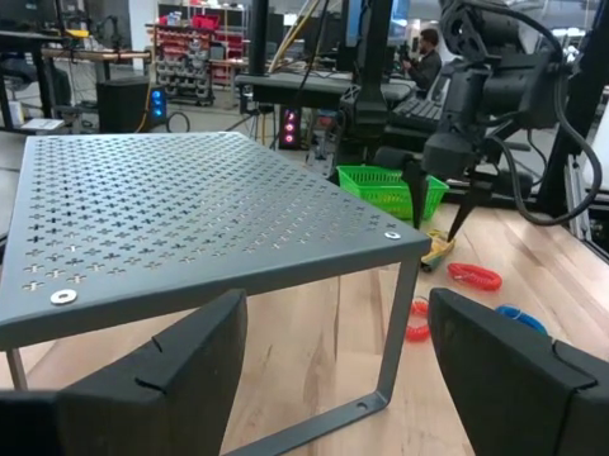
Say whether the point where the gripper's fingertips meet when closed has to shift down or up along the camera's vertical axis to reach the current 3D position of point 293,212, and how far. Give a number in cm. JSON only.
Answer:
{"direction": "up", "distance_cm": 3.0}

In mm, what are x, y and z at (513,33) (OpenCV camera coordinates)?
(232, -217, 457)

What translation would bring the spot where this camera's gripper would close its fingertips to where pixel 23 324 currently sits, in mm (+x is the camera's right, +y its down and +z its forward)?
(-113, 15, 39)

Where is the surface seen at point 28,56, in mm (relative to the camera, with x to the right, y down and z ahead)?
(-2864, -1783, 4222)

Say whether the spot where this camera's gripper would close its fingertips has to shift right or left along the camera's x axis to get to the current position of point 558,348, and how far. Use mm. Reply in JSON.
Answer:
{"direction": "right", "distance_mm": 35}

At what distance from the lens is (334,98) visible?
1.085m

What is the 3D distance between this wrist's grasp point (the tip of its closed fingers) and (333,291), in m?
0.330

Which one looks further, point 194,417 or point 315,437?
point 315,437

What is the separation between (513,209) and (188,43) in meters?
4.976

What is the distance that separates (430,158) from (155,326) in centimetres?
33.6

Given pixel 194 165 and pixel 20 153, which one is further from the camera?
pixel 20 153

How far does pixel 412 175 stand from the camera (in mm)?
522

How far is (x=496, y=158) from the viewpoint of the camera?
1.617ft

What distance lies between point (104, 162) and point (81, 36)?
507.6 centimetres

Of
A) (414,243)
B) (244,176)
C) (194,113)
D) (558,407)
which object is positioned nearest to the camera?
(558,407)

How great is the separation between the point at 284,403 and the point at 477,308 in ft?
0.791

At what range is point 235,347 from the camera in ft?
0.303

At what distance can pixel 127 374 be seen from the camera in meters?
0.061

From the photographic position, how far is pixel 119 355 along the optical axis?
33.1cm

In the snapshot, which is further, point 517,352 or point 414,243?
point 414,243

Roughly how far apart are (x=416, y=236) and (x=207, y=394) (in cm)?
18.7

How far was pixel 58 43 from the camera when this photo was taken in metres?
4.207

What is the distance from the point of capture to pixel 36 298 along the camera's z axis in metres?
0.158

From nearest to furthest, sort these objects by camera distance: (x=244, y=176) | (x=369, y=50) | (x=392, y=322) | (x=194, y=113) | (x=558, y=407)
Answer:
(x=558, y=407), (x=392, y=322), (x=244, y=176), (x=369, y=50), (x=194, y=113)

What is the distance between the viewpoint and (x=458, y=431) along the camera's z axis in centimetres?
28.3

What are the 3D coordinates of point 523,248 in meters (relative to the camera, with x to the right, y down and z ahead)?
(0.311, 0.030, 0.582)

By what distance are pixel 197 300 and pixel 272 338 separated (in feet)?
0.625
